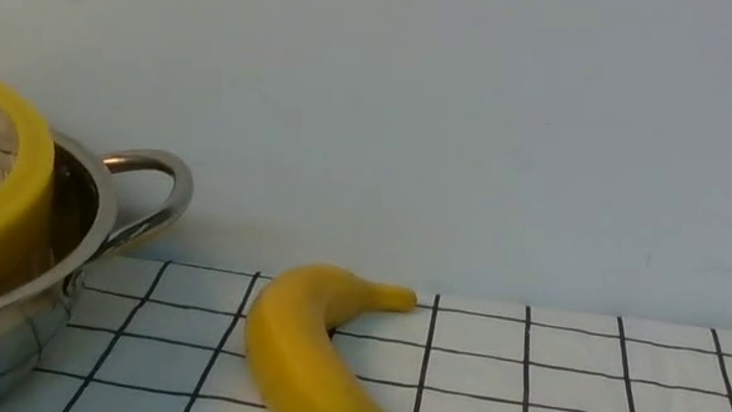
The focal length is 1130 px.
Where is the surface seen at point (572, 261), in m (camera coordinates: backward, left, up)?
(-0.595, -0.108, -0.029)

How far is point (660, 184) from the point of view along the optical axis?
577mm

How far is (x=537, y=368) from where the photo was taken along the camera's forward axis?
0.539 m

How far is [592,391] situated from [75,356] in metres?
0.238

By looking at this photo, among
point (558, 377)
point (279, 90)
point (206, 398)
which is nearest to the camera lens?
point (206, 398)

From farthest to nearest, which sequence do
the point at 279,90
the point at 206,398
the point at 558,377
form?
the point at 279,90, the point at 558,377, the point at 206,398

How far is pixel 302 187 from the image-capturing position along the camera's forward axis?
591 mm

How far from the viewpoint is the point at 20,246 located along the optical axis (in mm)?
435

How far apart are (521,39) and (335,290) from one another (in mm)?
150

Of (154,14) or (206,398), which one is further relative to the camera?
(154,14)

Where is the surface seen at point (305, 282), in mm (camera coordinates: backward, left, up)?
(-530, 28, -36)

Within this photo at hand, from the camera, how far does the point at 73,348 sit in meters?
0.508

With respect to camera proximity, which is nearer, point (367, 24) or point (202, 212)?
point (367, 24)

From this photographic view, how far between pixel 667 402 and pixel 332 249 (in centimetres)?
18.8

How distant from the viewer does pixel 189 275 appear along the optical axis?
58.8 centimetres

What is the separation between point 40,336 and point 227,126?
17.9 cm

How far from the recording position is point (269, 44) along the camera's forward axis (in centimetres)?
56.4

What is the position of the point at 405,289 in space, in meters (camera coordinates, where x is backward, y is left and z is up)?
(-0.579, -0.020, -0.043)

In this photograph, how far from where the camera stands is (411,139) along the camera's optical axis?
22.70 inches

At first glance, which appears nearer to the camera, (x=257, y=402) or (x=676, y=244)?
(x=257, y=402)

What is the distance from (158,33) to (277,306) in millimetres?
160

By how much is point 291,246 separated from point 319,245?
1.5 centimetres

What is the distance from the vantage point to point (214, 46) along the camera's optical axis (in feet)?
1.861
